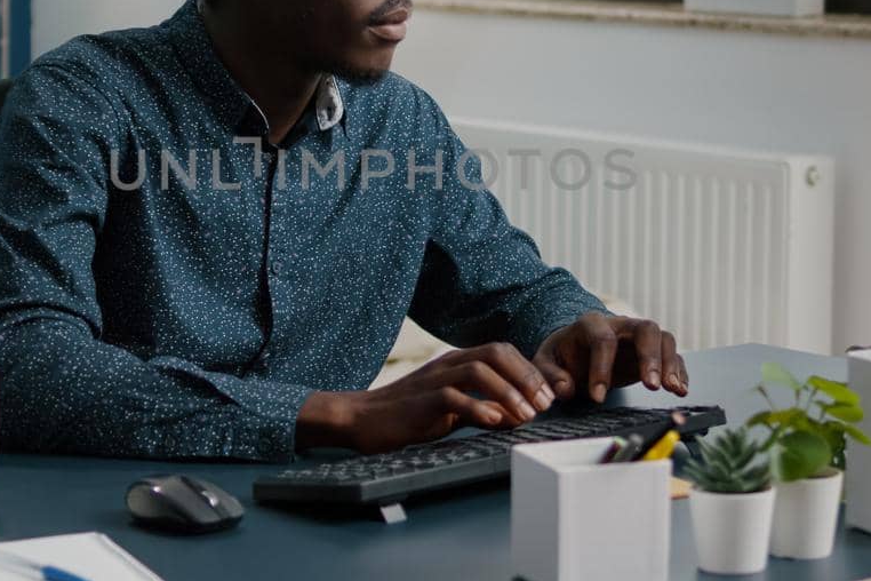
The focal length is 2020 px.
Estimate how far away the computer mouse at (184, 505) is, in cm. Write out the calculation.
Opposite edges: (124, 497), (244, 512)
Real size ≈ 8.3 cm
Apparent size = √((244 − 124)² + (512 − 497)²) = 121 px
Distance from the camera = focal length × real size ÷ apparent size = 2020 × 8.3 ÷ 121 = 138.6 cm
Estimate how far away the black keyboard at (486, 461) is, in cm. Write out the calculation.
Opposite edges: (259, 502), (722, 408)
Real size ≈ 34.3 cm
Apparent size = √((722 − 259)² + (502 − 408)²) = 472 px
Distance from the camera = focal length × real size ÷ apparent size = 2020 × 34.3 ÷ 472 = 146.8 cm
